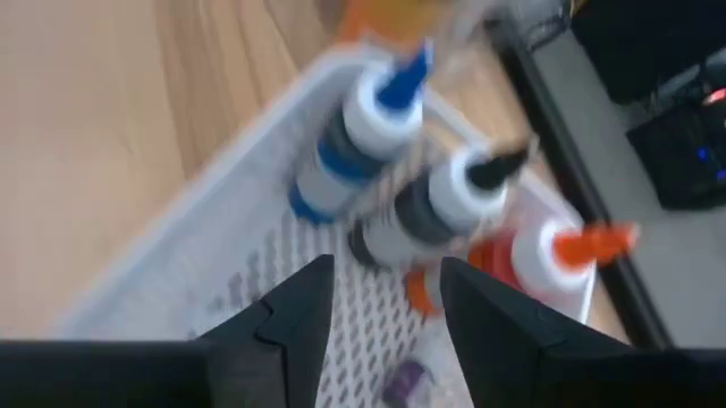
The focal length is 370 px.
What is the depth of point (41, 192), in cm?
16.8
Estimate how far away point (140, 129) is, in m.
0.194
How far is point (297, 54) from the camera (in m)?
0.249
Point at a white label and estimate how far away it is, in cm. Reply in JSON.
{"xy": [394, 247], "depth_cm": 17.5}
